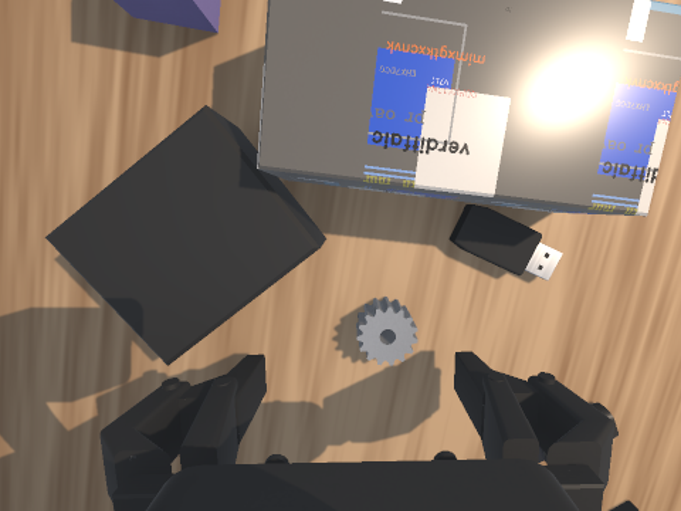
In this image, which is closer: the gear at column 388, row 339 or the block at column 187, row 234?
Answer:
block
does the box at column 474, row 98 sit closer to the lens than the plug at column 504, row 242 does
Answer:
Yes.
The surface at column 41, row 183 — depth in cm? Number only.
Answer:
13.1
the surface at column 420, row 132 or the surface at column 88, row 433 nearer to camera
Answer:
surface at column 420, row 132
